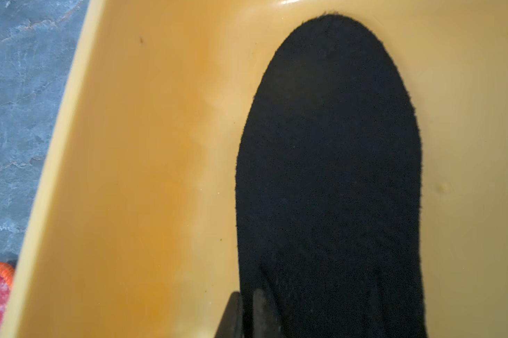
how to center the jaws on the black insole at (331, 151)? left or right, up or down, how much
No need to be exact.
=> Right: 38 millimeters, up: 49 millimeters
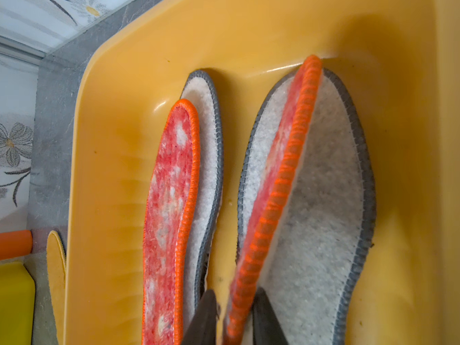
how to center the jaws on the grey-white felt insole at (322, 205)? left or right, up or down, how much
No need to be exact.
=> Right: 50 millimeters, up: 18 millimeters
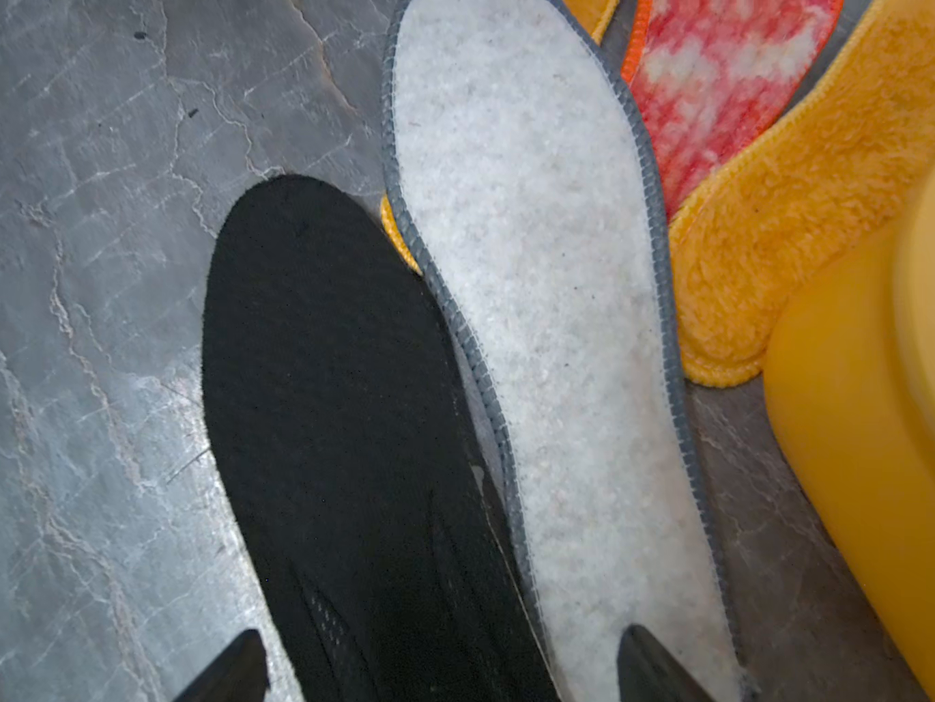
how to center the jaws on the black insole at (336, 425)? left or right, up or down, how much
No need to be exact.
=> Left: 33 millimeters, up: 13 millimeters
